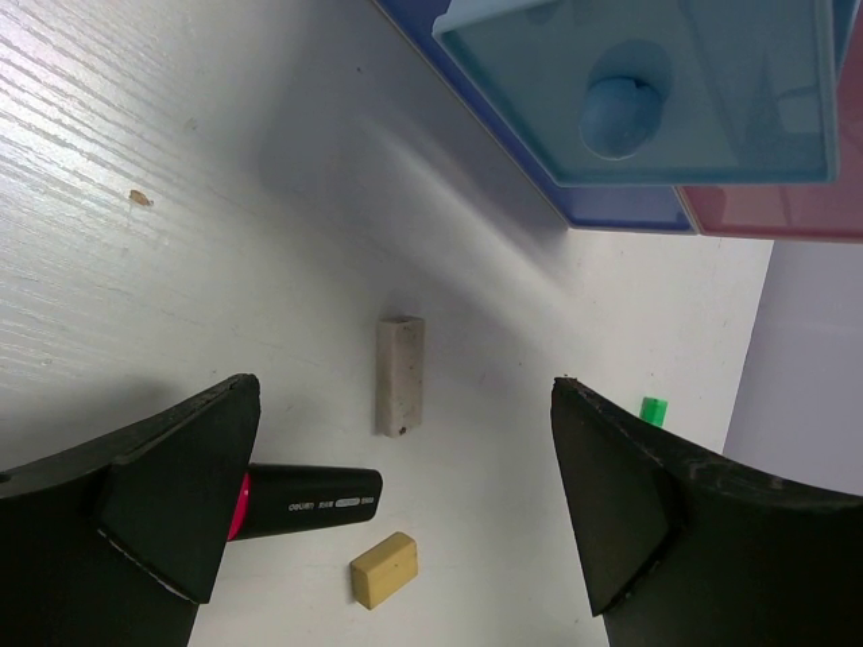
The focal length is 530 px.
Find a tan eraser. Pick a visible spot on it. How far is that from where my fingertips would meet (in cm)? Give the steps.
Where the fingertips would meet: pixel (402, 388), depth ≈ 14.9 cm
Tan eraser: pixel (383, 569), depth ≈ 25.2 cm
Forward = object depth - fingertip depth = 25.2 - 14.9 = 10.3 cm
Right of the fingertips ≈ -1.3 cm
Down from the fingertips ≈ 9.8 cm
Distance = √(forward² + right² + down²) = √(10.3² + (-1.3)² + 9.8²) = 14.3 cm
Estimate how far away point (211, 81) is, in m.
0.17
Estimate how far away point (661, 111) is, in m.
0.12
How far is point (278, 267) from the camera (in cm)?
19.9
